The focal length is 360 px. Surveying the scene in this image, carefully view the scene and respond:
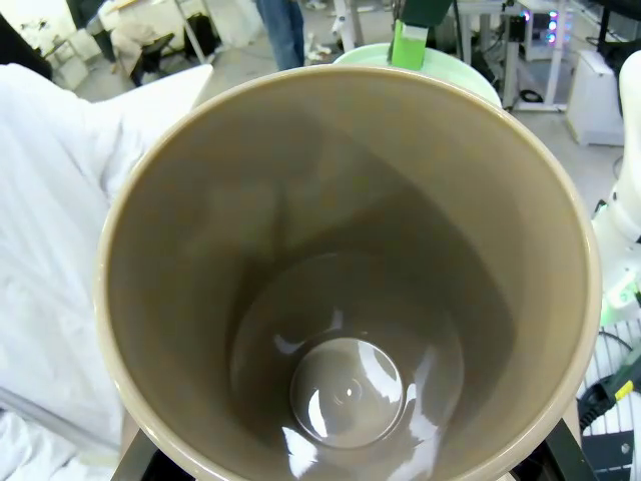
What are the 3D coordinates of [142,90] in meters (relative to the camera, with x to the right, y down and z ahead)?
(-0.645, -0.566, 1.134)

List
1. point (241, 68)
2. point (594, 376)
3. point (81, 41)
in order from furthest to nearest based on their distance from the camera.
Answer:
point (81, 41), point (241, 68), point (594, 376)

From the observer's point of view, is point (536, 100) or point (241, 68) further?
point (241, 68)

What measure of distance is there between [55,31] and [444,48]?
5.226 m

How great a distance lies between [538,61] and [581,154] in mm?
989

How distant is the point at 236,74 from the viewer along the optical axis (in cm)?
295.4

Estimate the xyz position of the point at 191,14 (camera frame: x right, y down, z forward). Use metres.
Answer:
(-1.318, -2.382, 3.050)

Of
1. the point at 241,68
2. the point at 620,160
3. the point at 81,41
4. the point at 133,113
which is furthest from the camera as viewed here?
the point at 81,41

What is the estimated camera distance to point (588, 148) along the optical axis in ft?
5.508

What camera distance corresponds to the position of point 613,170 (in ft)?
5.084

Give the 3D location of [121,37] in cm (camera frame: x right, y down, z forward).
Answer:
(-195.1, -205.3, 278.7)

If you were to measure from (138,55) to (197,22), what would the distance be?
0.704m

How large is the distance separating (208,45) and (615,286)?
403.1 centimetres

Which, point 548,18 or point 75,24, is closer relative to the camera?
point 548,18

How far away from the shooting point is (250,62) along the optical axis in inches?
120.20

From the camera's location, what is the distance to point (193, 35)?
3076 millimetres

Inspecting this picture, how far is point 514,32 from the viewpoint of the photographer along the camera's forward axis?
55.52 inches

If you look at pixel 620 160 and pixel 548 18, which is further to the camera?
pixel 548 18

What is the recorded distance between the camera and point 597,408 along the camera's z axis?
399 mm

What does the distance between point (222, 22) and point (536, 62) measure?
2997 mm

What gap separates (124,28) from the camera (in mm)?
2802

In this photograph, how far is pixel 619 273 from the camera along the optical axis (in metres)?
0.457

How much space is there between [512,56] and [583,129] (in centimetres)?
59.8
